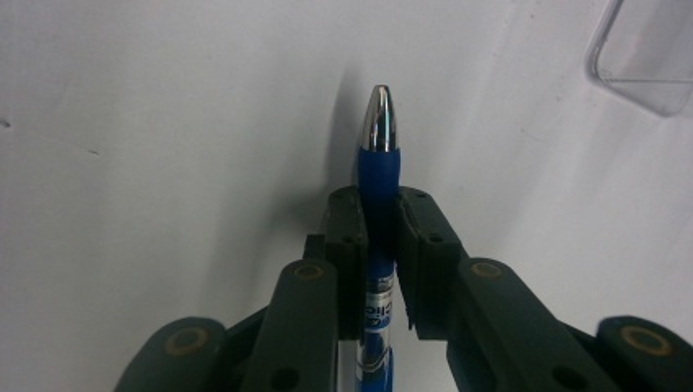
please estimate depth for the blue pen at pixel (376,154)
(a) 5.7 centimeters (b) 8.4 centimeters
b

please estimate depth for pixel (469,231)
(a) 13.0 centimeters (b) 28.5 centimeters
a

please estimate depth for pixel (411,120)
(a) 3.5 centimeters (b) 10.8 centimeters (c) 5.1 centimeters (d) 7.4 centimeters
b

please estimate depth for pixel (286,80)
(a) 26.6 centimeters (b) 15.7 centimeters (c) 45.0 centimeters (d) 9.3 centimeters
d

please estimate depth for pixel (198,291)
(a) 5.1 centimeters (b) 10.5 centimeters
b

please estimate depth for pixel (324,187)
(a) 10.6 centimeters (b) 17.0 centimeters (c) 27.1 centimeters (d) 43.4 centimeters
a

